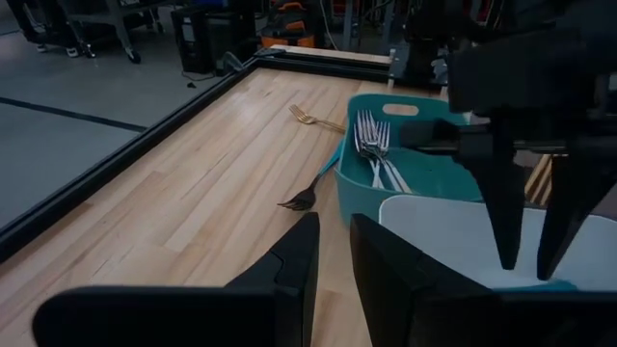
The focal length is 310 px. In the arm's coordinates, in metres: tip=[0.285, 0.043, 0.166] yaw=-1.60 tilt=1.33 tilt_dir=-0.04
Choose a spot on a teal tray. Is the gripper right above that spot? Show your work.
Teal tray: at (438, 178)
Where the gripper would land: below the image
Gap right in the image ≈ 0.162 m
Gap up in the image ≈ 0.257 m
Image right, in the arm's axes = (cos(yaw), sin(yaw)) = (cos(-1.60), sin(-1.60)) = (-0.029, -1.000)
Image up, in the arm's axes = (-sin(yaw), cos(yaw)) = (1.000, -0.029)
Move = gap right × image right + gap up × image up = 0.162 × (-0.029, -1.000) + 0.257 × (1.000, -0.029) = (0.252, -0.169) m
Goal = tip + move = (0.285, 0.043) + (0.252, -0.169) = (0.537, -0.126) m
Length of the move = √(0.252² + (-0.169)²) = 0.303 m
Lined up (within 0.02 m)? 0.303 ≥ 0.02, so no
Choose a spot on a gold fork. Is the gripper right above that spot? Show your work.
Gold fork: at (305, 119)
Where the gripper would land: below the image
Gap right in the image ≈ -0.015 m
Gap up in the image ≈ 0.423 m
Image right, in the arm's axes = (cos(yaw), sin(yaw)) = (cos(-1.60), sin(-1.60)) = (-0.029, -1.000)
Image up, in the arm's axes = (-sin(yaw), cos(yaw)) = (1.000, -0.029)
Move = gap right × image right + gap up × image up = -0.015 × (-0.029, -1.000) + 0.423 × (1.000, -0.029) = (0.423, 0.003) m
Goal = tip + move = (0.285, 0.043) + (0.423, 0.003) = (0.708, 0.046) m
Length of the move = √(0.423² + 0.003²) = 0.423 m
Lined up (within 0.02 m)? 0.423 ≥ 0.02, so no
